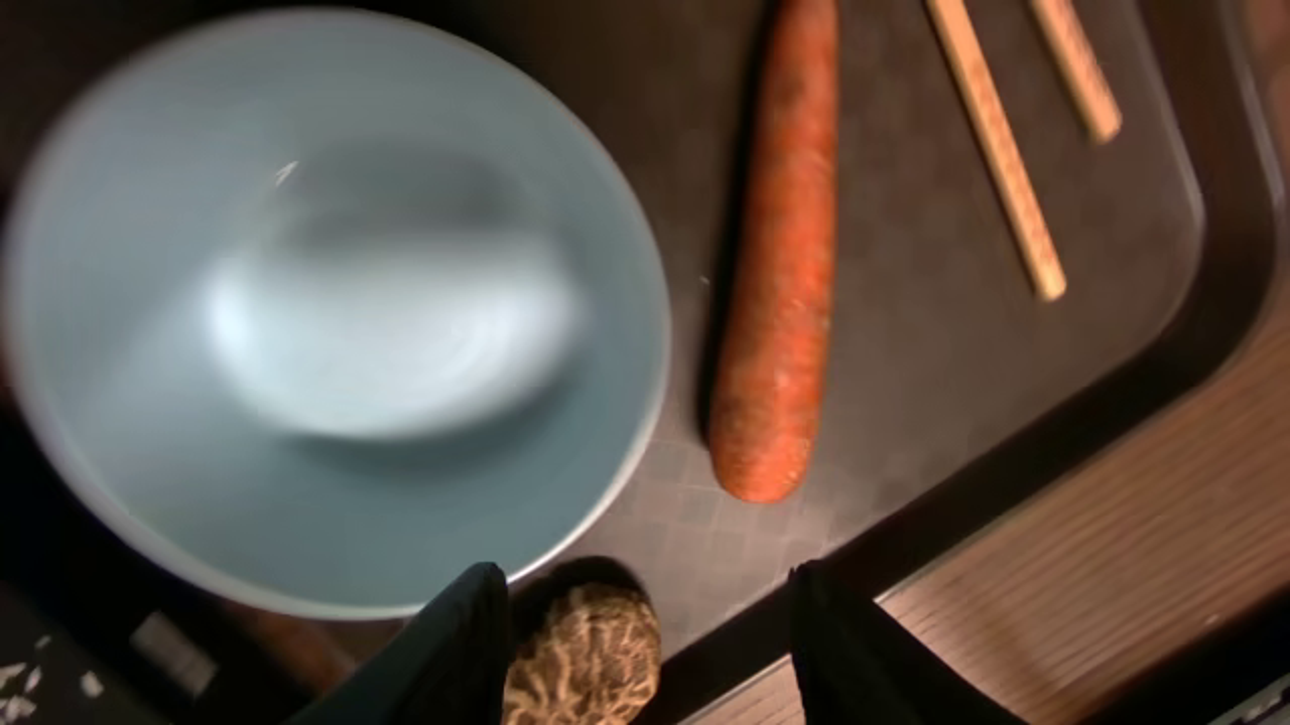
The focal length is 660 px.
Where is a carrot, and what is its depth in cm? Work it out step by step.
Position in the image: (762, 423)
Edges: (739, 242), (833, 257)
Apparent size = √((833 - 739)² + (257 - 242)²) = 95 px
True size ≈ 2.4 cm
Distance = focal length · true size / apparent size = 660 · 2.4 / 95 = 16.7 cm
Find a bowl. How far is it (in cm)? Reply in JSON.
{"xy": [337, 291], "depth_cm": 16.8}
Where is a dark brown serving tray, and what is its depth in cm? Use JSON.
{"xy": [992, 383], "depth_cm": 20.4}
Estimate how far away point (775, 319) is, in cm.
16.2
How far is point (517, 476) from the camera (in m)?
0.173
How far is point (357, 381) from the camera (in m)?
0.174
